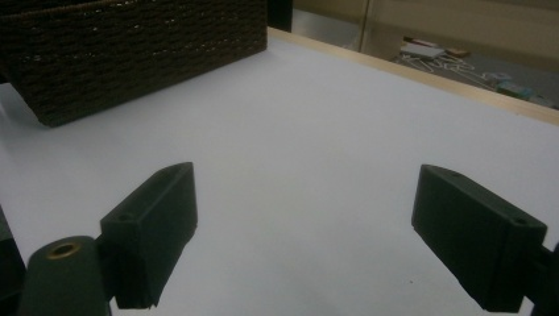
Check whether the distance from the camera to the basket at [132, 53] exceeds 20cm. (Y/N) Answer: Y
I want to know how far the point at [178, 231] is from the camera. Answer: 8.3cm
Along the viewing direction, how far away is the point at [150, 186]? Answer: 8.0cm
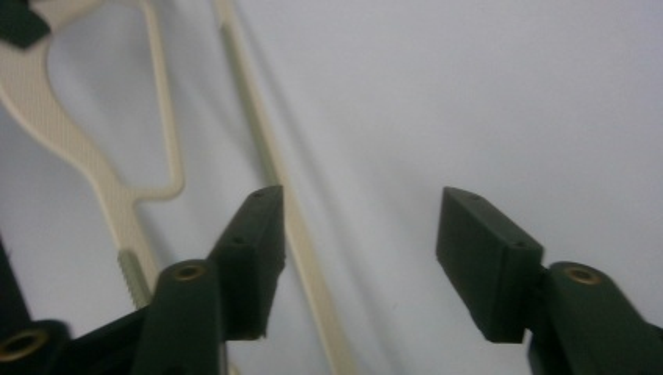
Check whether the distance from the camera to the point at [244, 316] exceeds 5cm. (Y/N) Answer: Y
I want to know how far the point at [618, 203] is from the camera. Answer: 19.6cm
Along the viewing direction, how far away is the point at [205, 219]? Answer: 22.8cm
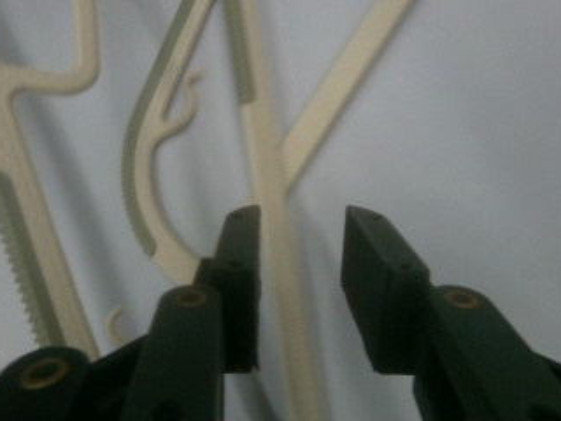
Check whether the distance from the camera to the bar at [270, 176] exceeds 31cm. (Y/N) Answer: N
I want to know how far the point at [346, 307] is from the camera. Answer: 13.6cm
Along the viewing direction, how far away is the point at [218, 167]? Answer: 14.9cm
